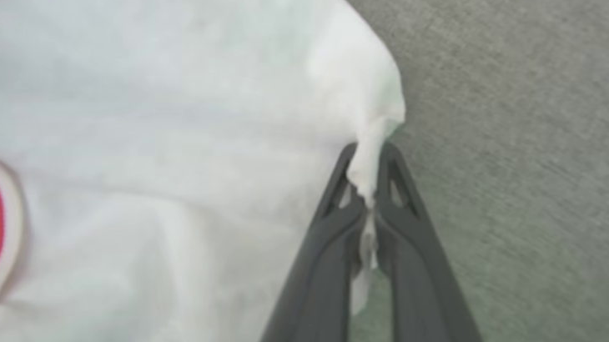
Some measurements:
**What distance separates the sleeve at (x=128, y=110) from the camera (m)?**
0.107 m

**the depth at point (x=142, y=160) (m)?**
0.106 m

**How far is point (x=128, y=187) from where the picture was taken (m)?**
0.106 m

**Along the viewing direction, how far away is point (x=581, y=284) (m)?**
0.107 m

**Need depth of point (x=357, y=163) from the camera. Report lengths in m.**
0.091 m

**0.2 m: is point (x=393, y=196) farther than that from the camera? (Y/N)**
N

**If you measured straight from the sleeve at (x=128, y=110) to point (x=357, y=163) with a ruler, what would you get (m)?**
0.059 m

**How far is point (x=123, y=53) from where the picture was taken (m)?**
0.105 m

